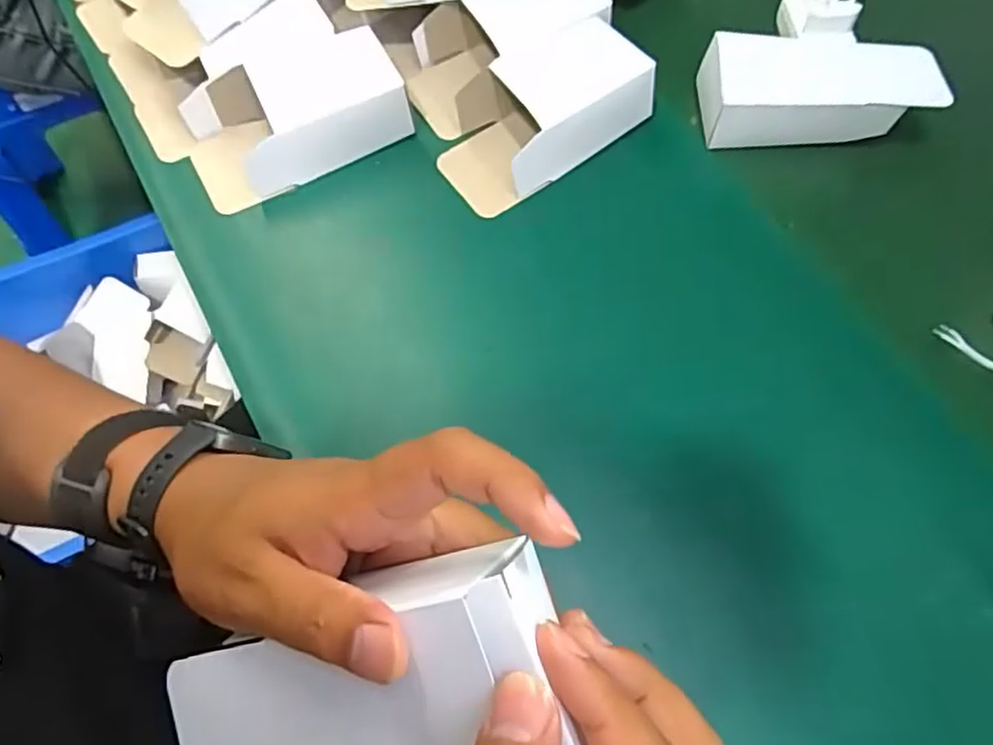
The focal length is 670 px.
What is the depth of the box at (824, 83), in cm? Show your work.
Opposite edges: (697, 91), (945, 79)
Actual size: about 16.7 cm
Apparent size = sqrt((945 - 697)^2 + (91 - 79)^2) = 248 px
Depth = focal length * actual size / apparent size = 670 * 16.7 / 248 = 45.1 cm
